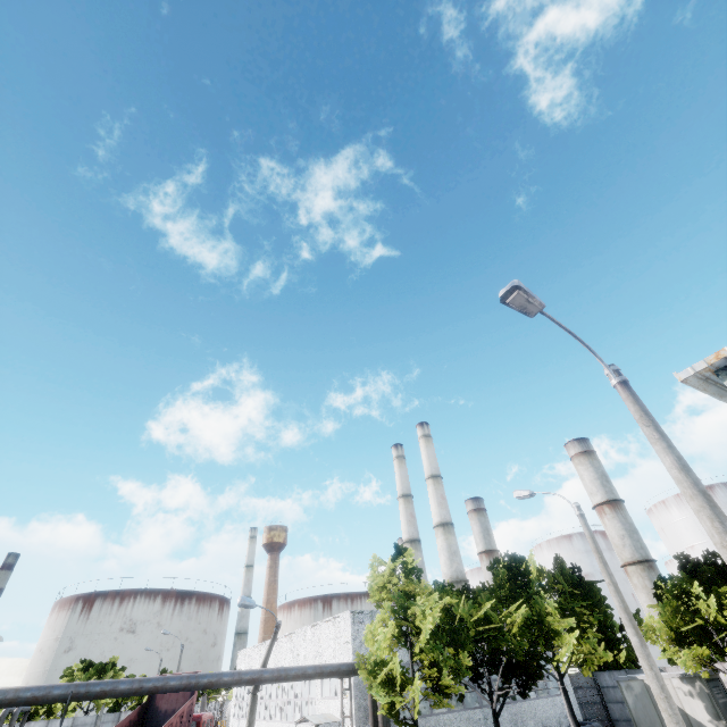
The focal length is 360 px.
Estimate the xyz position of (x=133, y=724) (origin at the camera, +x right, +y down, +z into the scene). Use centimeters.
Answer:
(-1359, 2130, 2147)

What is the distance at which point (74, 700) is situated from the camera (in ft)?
46.1

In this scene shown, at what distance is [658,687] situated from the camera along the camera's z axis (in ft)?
33.2

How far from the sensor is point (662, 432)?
20.5 ft

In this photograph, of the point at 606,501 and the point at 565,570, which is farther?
the point at 606,501

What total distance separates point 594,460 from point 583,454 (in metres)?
2.29

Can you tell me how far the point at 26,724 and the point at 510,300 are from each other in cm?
8189

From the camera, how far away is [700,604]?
1969cm

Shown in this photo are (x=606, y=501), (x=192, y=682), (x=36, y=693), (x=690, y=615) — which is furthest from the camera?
(x=606, y=501)

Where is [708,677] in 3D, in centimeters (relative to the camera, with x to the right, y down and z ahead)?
(1919, 1748, 2023)

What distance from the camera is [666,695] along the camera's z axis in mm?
9977

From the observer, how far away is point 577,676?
98.8ft

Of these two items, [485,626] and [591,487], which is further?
[591,487]

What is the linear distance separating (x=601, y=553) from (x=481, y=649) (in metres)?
8.98

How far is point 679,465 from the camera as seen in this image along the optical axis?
231 inches

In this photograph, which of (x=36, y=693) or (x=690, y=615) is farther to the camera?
(x=690, y=615)

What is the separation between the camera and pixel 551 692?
2808 cm

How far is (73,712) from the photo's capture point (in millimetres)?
53000

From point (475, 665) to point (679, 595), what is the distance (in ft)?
43.7

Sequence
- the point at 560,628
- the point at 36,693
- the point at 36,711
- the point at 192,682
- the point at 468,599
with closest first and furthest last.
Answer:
1. the point at 36,693
2. the point at 192,682
3. the point at 560,628
4. the point at 468,599
5. the point at 36,711

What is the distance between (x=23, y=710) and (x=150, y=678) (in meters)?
49.2

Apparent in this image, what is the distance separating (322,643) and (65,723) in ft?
186

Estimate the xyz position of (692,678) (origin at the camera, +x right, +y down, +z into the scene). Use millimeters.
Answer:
(19592, 18780, 21656)
